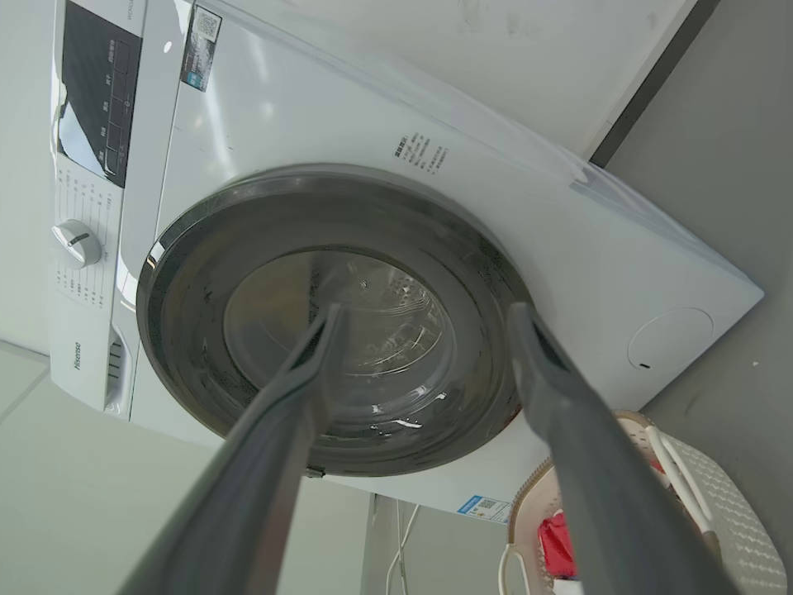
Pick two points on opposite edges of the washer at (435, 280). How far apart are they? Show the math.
Real size ≈ 82.3 cm
Edge pixels: (54, 175), (698, 353)
Size in the image = √((698 - 54)² + (353 - 175)²) = 668 px
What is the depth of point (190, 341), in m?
0.508
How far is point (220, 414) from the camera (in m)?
0.574
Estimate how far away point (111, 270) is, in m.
0.485
